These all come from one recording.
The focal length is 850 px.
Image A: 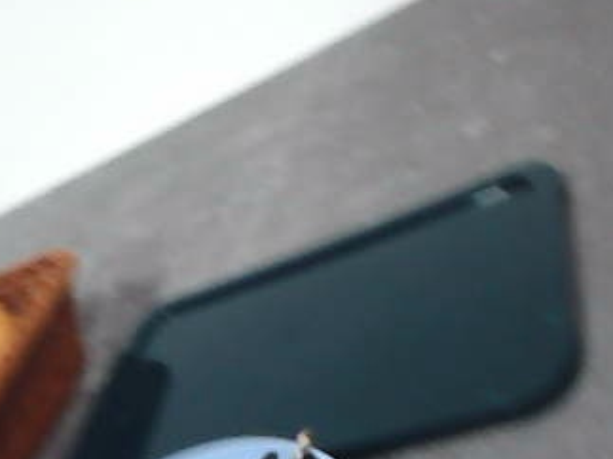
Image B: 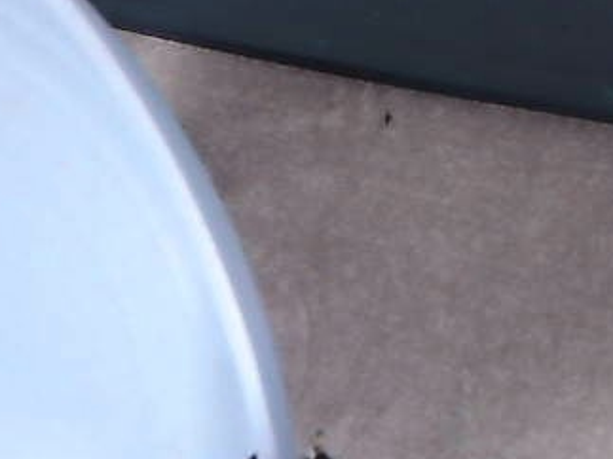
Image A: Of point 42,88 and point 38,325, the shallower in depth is point 38,325.
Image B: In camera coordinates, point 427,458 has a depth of 29.8 centimetres.
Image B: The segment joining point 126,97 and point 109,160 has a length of 3.5 centimetres.
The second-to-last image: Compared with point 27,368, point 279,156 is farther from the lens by 16.9 centimetres.
